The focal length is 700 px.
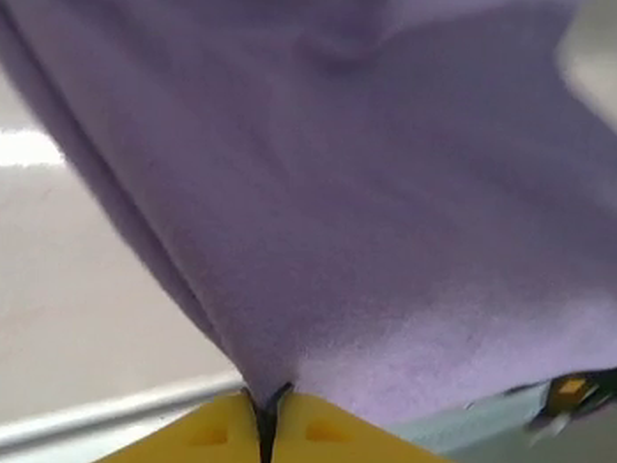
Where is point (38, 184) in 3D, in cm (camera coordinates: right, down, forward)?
(-9.7, -1.7, 24.1)

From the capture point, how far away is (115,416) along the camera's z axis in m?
0.322

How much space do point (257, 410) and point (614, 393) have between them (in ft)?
1.639

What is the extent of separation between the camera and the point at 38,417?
0.297m

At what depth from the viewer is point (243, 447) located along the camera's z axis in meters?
0.077

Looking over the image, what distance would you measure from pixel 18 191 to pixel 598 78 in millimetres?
318

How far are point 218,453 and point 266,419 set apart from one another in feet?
0.033

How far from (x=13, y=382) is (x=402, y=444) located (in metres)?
0.243

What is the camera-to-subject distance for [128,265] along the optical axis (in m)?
0.282

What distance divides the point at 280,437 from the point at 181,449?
11mm

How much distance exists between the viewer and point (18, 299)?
0.855 ft

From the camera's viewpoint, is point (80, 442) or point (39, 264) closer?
point (39, 264)

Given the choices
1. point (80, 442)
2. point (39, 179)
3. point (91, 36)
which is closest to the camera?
point (91, 36)

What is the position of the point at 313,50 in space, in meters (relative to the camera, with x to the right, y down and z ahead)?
(0.002, -0.065, 0.247)

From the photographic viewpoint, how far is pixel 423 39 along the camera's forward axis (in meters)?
0.286

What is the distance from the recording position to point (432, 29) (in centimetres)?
29.1

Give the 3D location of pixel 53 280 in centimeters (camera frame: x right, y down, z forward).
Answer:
(-9.9, 1.9, 26.6)

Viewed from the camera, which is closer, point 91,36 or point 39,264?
point 91,36

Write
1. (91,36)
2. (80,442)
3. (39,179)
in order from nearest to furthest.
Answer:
(91,36)
(39,179)
(80,442)

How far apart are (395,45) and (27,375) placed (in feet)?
0.661

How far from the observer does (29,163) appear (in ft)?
0.773

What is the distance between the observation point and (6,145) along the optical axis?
0.746 feet
